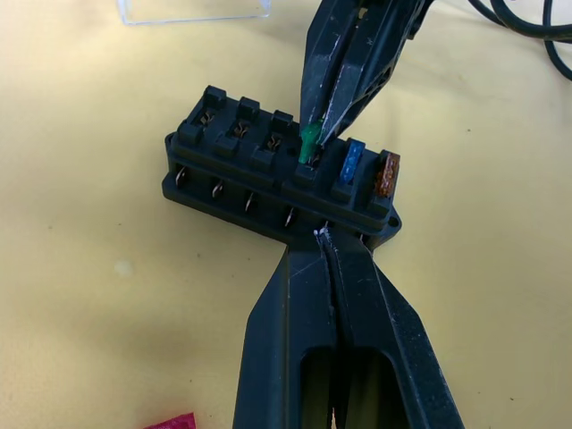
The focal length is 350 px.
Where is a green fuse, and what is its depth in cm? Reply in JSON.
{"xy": [310, 133], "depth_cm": 13.3}
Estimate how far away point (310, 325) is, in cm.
6.0
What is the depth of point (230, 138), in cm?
14.2
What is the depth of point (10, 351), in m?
0.11
